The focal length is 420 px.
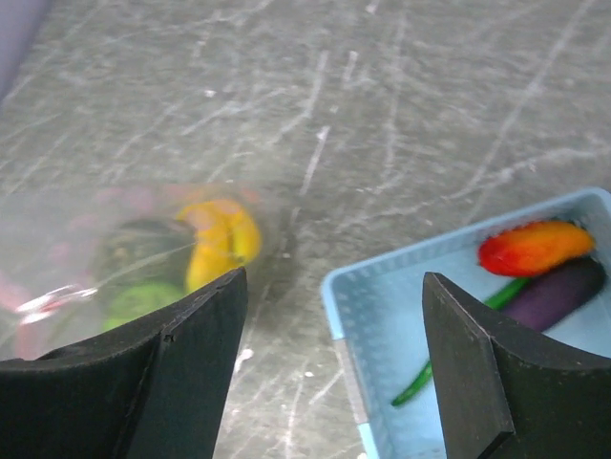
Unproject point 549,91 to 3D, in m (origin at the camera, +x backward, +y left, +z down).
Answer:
(-0.480, -0.302, -0.171)

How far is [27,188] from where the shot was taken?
0.636 m

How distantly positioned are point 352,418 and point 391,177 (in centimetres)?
28.5

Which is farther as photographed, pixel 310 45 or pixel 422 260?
pixel 310 45

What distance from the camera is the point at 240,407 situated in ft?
1.626

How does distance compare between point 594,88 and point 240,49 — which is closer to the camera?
point 594,88

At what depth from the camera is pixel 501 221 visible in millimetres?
385

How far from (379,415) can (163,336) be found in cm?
39.7

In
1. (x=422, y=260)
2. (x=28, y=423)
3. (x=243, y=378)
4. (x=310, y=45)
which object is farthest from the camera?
(x=310, y=45)

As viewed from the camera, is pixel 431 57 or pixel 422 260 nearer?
pixel 422 260

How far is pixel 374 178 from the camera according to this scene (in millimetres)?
512

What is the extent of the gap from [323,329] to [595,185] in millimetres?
361

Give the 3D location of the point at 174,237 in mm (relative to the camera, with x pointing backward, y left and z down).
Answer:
(-437, 132, 8)

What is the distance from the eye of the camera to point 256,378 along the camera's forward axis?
49.8 cm

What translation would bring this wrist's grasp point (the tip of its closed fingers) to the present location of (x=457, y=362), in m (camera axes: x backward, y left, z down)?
(0.050, -0.027, 0.015)

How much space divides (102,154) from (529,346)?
647mm

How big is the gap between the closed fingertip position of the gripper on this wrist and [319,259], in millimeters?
360

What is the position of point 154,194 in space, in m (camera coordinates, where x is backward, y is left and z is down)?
(-0.582, 0.202, -0.047)

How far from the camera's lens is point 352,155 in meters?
0.525

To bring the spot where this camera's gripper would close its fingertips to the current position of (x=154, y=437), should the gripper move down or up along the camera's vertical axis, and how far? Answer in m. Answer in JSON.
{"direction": "down", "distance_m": 0.023}

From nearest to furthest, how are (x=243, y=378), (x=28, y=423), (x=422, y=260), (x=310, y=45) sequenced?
(x=28, y=423)
(x=422, y=260)
(x=243, y=378)
(x=310, y=45)

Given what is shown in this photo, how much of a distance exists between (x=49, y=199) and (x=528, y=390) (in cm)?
69.0

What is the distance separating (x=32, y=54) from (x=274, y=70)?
0.399m

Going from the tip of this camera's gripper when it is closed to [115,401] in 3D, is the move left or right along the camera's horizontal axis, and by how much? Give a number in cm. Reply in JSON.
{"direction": "left", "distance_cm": 4.2}

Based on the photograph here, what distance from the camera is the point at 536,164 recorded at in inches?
18.36

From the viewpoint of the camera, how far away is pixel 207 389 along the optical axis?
0.113 m

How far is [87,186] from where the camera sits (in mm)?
611
